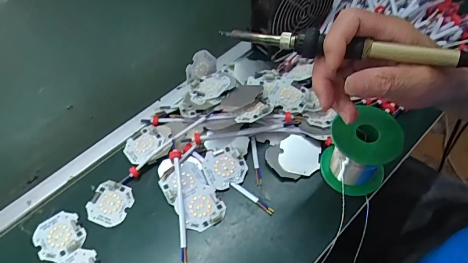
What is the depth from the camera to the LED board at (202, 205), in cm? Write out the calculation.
Edges: (201, 184), (201, 231)
Real span parallel to the image plane ≈ 5.0 cm
Span in pixels = 231 − 184 = 47 px
Focal length ≈ 350 px
Distance from the camera = focal length × real span / span in pixels = 350 × 5.0 / 47 = 37.2 cm
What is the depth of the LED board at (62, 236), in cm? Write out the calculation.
Edges: (38, 256), (84, 228)
Real span parallel to the image plane ≈ 5.6 cm
Span in pixels = √((84 − 38)² + (256 − 228)²) = 54 px
Distance from the camera = focal length × real span / span in pixels = 350 × 5.6 / 54 = 36.3 cm
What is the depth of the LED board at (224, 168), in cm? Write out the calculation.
Edges: (205, 176), (245, 159)
Real span parallel to the image plane ≈ 4.9 cm
Span in pixels = √((245 − 205)² + (176 − 159)²) = 43 px
Distance from the camera = focal length × real span / span in pixels = 350 × 4.9 / 43 = 39.9 cm
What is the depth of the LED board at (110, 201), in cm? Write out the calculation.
Edges: (121, 184), (98, 224)
Real span parallel to the image plane ≈ 5.1 cm
Span in pixels = √((121 − 98)² + (224 − 184)²) = 46 px
Distance from the camera = focal length × real span / span in pixels = 350 × 5.1 / 46 = 38.8 cm
